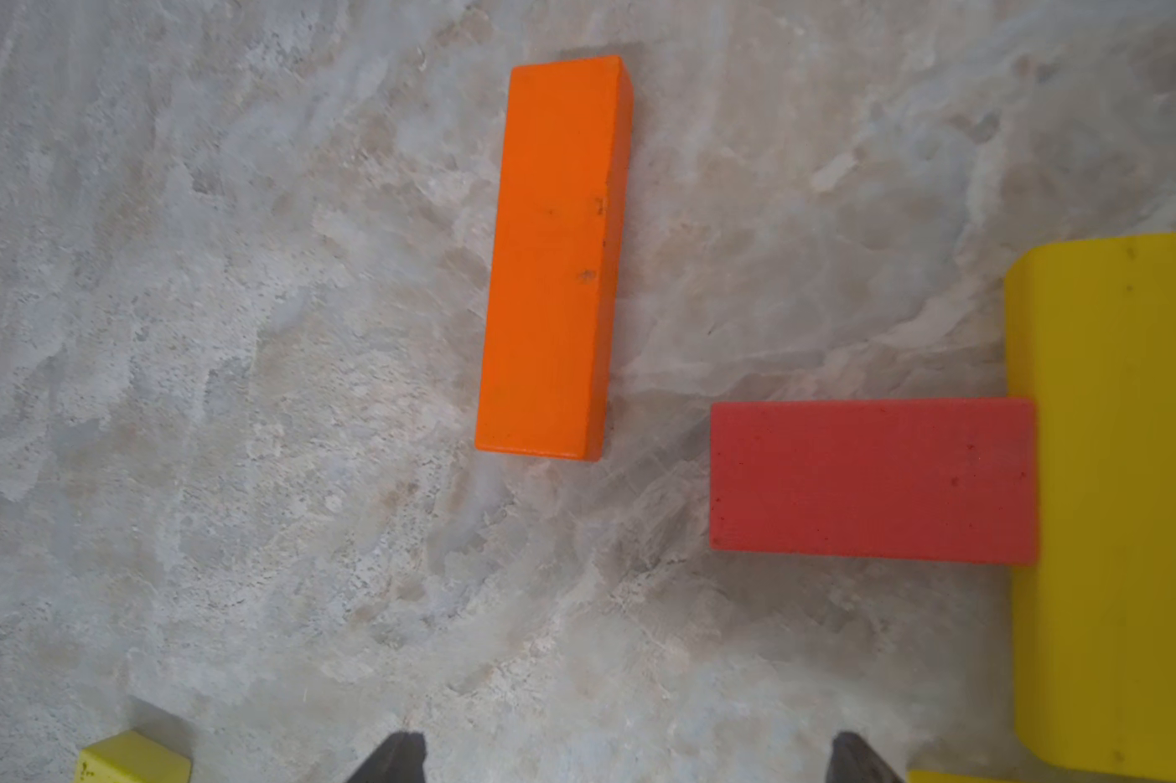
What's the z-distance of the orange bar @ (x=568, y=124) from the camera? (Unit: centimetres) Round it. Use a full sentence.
Looking through the camera, the orange bar @ (x=568, y=124) is about 14 centimetres away.
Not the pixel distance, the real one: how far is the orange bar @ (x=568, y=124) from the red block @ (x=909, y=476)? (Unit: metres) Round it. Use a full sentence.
Between the orange bar @ (x=568, y=124) and the red block @ (x=909, y=476), the distance is 0.11 metres.
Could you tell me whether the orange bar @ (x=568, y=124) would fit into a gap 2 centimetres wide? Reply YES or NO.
NO
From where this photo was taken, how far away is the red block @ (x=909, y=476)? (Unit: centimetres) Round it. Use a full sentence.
The distance from the camera to the red block @ (x=909, y=476) is 11 centimetres.
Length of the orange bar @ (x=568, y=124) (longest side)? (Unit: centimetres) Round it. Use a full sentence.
At its longest, the orange bar @ (x=568, y=124) measures roughly 9 centimetres.
